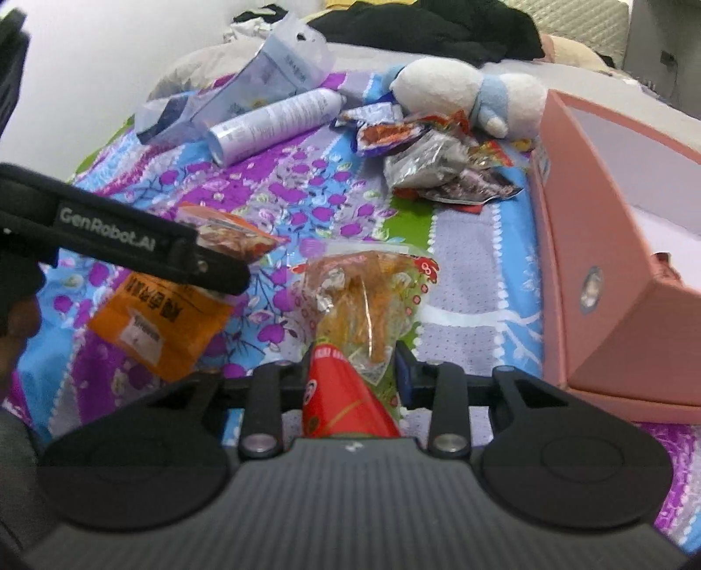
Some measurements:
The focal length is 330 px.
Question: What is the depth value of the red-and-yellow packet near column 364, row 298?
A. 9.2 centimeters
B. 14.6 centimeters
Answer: B.

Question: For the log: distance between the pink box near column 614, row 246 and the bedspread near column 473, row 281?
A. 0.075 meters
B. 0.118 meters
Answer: B.

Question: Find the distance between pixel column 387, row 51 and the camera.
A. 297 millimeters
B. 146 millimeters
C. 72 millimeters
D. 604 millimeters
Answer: D.

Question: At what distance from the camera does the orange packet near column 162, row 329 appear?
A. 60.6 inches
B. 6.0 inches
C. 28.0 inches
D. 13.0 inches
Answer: B.

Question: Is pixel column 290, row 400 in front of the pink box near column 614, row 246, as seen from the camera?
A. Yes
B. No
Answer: A.

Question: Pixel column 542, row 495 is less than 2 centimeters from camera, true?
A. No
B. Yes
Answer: A.

